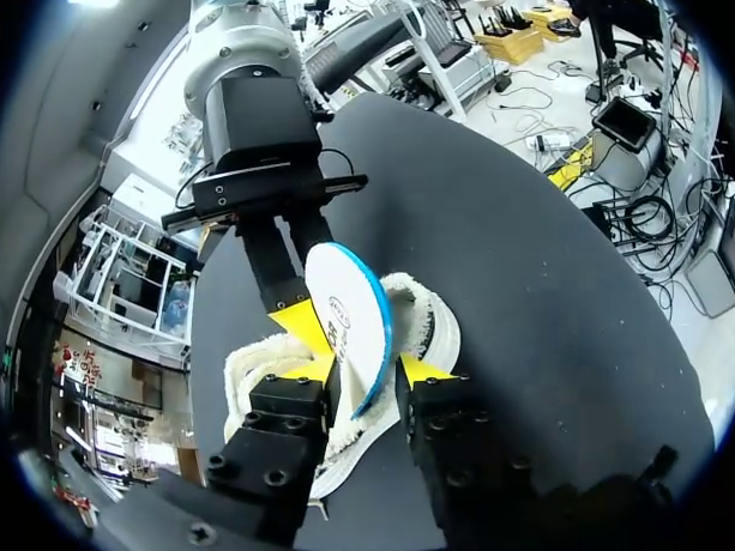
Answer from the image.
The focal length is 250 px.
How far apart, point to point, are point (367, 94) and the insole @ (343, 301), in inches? 18.4
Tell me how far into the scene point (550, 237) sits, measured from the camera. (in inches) 5.7
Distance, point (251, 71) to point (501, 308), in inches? 9.0
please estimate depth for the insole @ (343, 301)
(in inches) 4.2
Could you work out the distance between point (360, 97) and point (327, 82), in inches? 25.0
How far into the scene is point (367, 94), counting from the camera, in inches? 15.8
